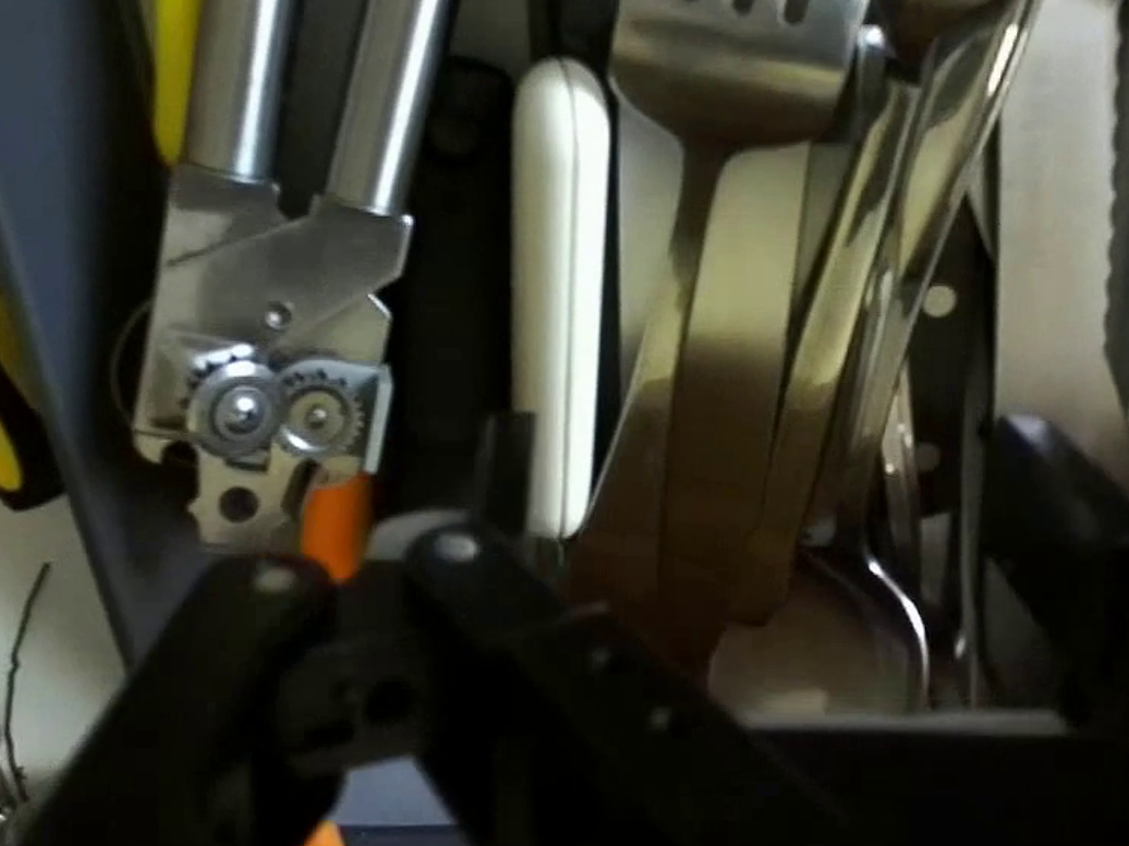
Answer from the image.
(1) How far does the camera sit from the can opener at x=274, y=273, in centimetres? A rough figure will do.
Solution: 23 cm
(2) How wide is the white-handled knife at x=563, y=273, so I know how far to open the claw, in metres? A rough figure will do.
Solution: 0.02 m
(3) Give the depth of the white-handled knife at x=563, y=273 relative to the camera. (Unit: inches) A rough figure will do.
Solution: 9 in
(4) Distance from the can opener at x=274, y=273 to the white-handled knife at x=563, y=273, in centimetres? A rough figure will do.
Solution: 6 cm
